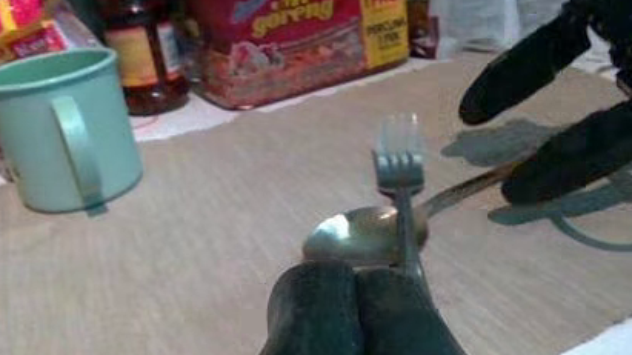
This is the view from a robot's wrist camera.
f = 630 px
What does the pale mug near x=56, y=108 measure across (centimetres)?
~7.4 centimetres

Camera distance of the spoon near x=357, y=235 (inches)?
~11.5 inches

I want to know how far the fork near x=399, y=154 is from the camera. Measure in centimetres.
~35.4 centimetres

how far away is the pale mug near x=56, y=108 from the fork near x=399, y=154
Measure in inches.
~7.4 inches

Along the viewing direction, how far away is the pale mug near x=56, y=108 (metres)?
~0.332 metres

